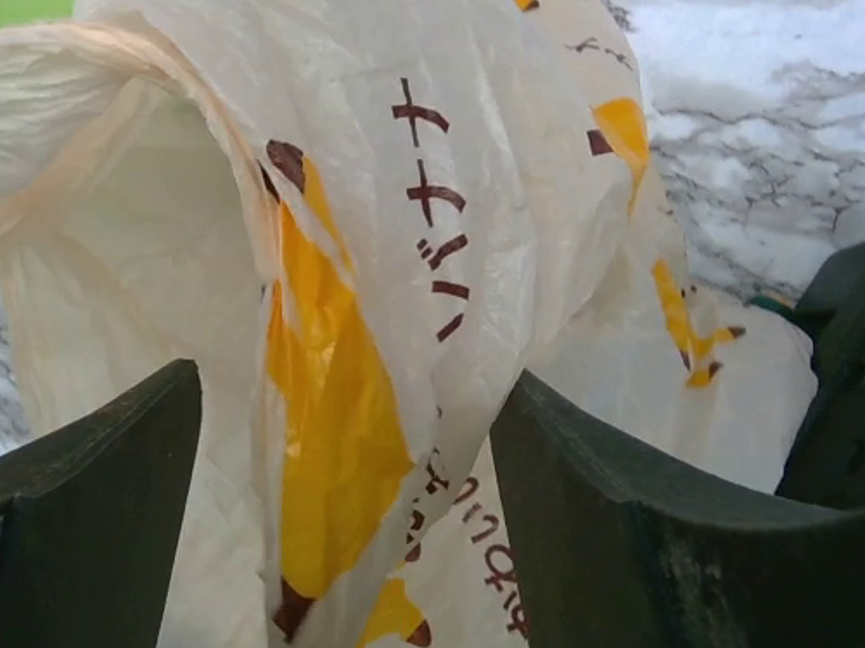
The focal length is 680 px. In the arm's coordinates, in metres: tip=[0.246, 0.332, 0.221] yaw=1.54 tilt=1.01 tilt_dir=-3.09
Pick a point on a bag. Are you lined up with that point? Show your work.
Bag: pixel (305, 158)
Going straight down, the gripper lands at: (342, 376)
Gap right in the image ≈ 0.001 m
Gap up in the image ≈ 0.037 m
Image right, in the arm's axes = (cos(yaw), sin(yaw)) = (cos(1.54), sin(1.54)) = (0.031, 1.000)
Image up, in the arm's axes = (-sin(yaw), cos(yaw)) = (-1.000, 0.031)
Move = gap right × image right + gap up × image up = 0.001 × (0.031, 1.000) + 0.037 × (-1.000, 0.031) = (-0.037, 0.002) m
Target = tip + move = (0.246, 0.332) + (-0.037, 0.002) = (0.209, 0.334) m
Distance to move = √((-0.037)² + 0.002²) = 0.037 m
Lined up (within 0.02 m)? 0.037 ≥ 0.02, so no
